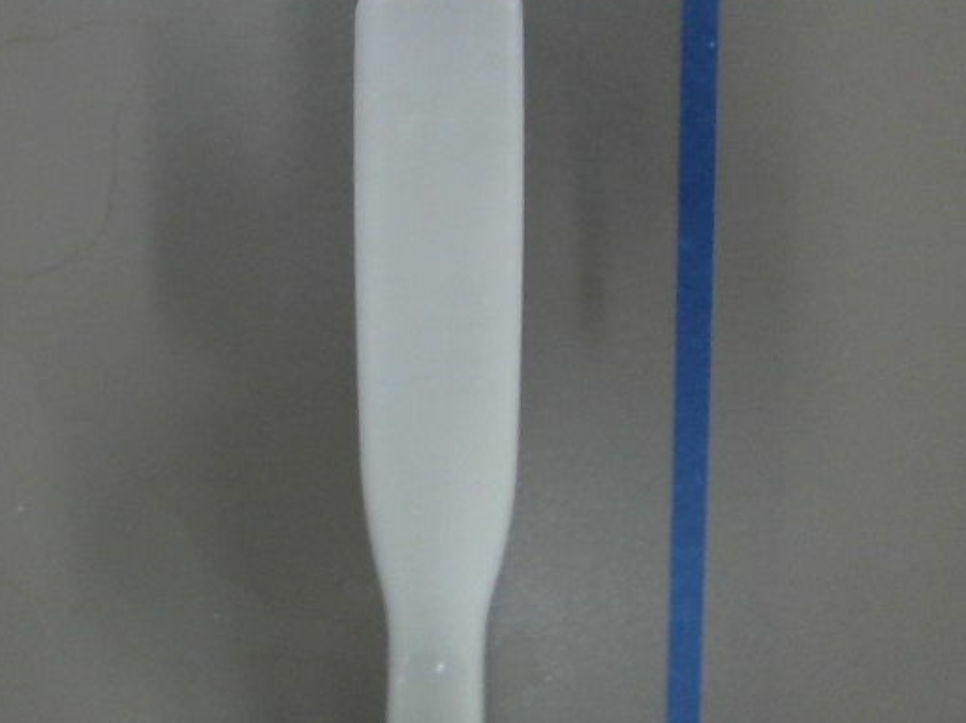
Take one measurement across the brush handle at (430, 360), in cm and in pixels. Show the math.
Real size ≈ 3.7 cm
Endpoints: (358, 360), (517, 360)
Size in the image = 517 - 358 = 159 px
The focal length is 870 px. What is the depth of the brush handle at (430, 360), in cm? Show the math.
Depth = focal length × real size / size in the image = 870 × 3.7 / 159 = 20.2 cm
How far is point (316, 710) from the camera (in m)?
0.27
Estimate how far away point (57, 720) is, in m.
0.28
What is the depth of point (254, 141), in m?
0.25
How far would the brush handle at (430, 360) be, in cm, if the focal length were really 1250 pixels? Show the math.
Depth = focal length × real size / size in the image = 1250 × 3.7 / 159 = 29.1 cm
